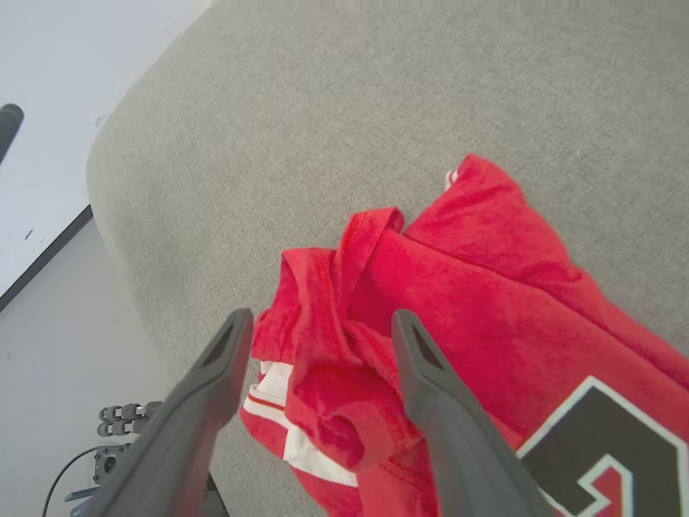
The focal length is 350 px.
Of point <237, 261> and point <603, 498>, which lies nearer to the camera?
point <603, 498>
What's the distance to point <621, 146> from the camera position? Roughly is fine.
0.19 m
Depth to point <447, 192>, please. Roughly is fine.
0.19 m
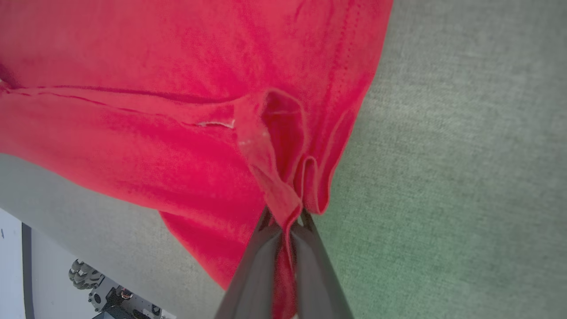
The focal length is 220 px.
What's the distance to point <190, 293> from the camera position? Roughly is fine.
0.15 m
Depth to point <384, 133>, please. Roughly is fine.
0.10 m
